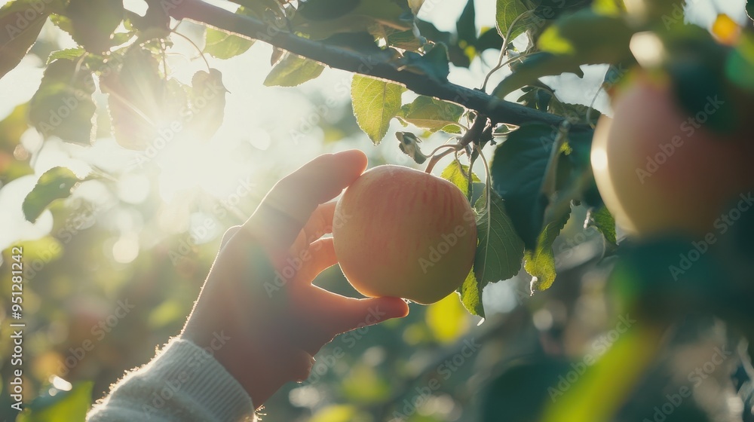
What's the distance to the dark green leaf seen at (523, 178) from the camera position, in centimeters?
~39.9 centimetres.
